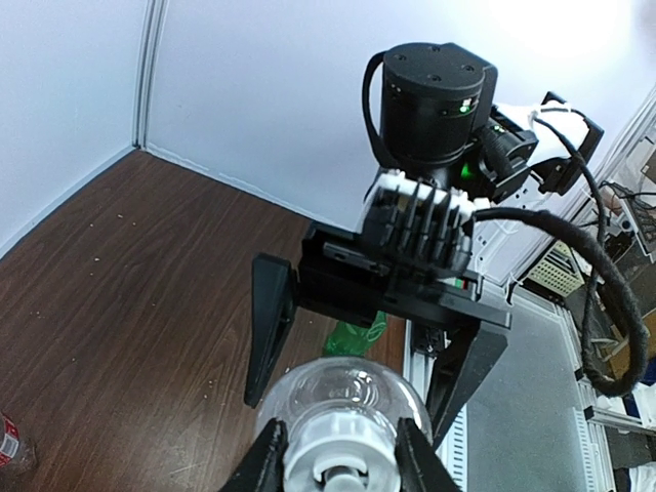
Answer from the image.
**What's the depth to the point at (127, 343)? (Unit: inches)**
Approximately 16.0 in

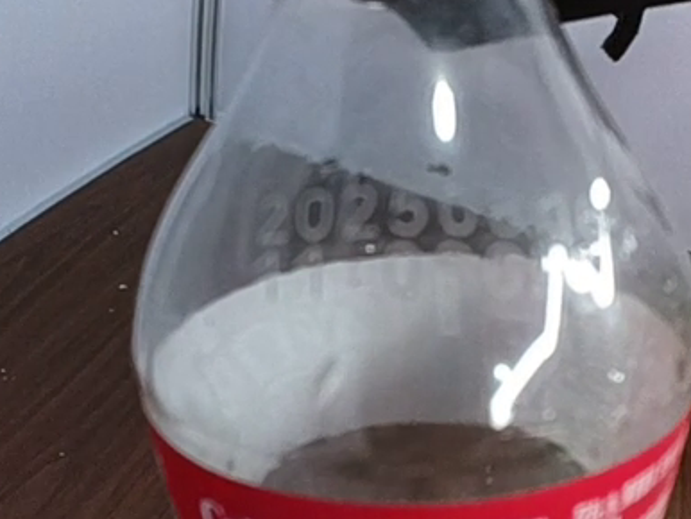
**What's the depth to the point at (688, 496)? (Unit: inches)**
Approximately 15.6 in

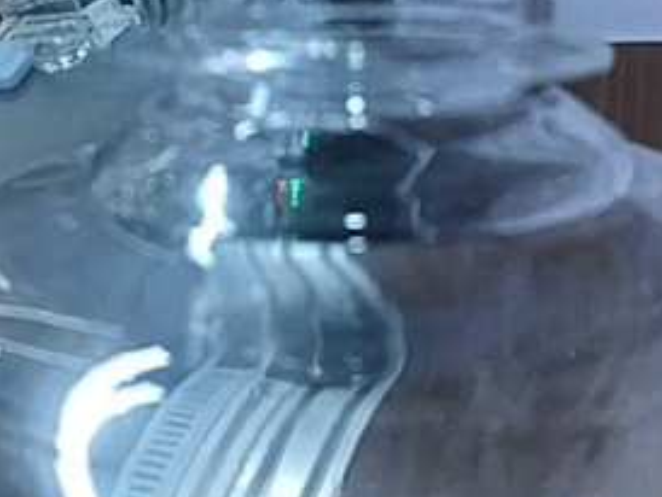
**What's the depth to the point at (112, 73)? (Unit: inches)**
Approximately 29.1 in

